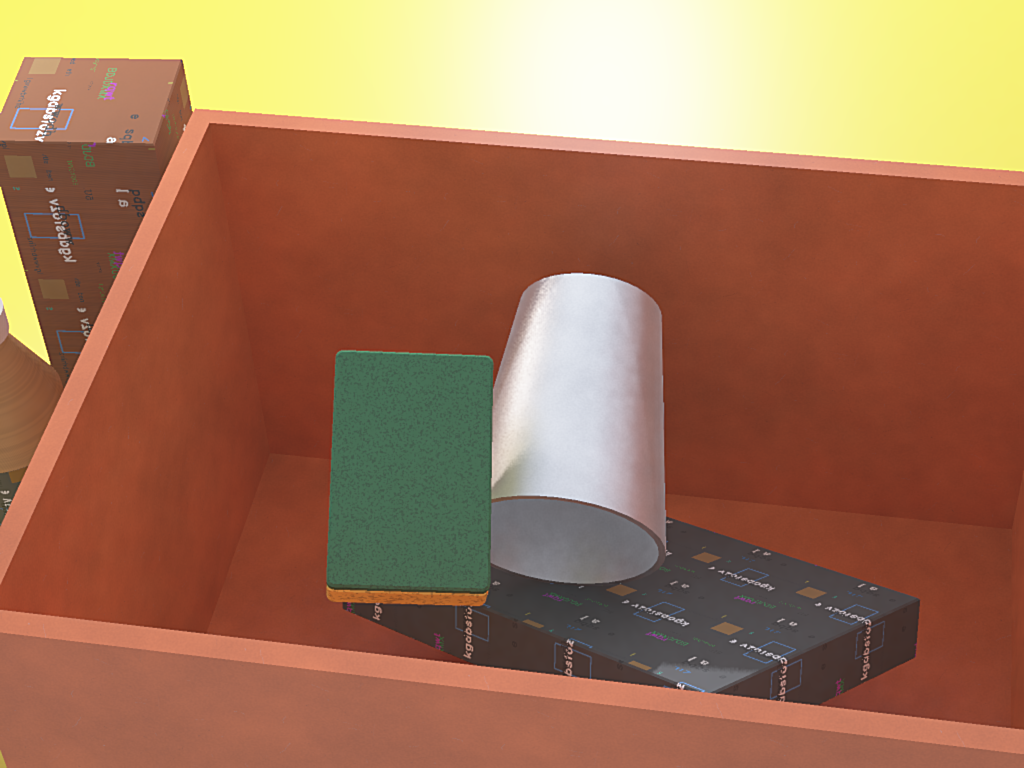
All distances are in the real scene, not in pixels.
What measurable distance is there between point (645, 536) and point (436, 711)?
18.6cm

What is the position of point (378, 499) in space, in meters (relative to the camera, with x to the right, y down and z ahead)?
(-0.051, 0.044, 0.781)

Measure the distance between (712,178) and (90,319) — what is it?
1.040 feet

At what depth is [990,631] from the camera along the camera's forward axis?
37.94 inches

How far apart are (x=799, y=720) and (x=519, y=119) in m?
0.660

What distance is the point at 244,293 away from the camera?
98.5 cm

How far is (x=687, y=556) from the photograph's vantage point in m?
0.913

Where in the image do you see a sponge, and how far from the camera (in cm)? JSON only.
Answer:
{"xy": [410, 479], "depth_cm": 78.5}

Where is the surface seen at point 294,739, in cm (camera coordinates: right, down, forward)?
(-7.8, 12.7, 72.6)

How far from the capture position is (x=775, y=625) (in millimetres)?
838

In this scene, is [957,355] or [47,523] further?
[957,355]

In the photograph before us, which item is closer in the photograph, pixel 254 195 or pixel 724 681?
pixel 724 681

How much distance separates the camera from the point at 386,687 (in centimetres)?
69.3

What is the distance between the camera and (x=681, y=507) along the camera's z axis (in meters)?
1.027

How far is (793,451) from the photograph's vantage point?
996 mm

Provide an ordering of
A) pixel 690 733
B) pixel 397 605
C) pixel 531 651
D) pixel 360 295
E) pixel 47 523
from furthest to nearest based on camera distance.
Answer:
pixel 360 295, pixel 397 605, pixel 531 651, pixel 47 523, pixel 690 733

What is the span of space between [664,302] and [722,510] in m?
0.136

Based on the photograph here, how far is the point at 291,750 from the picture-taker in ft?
2.398
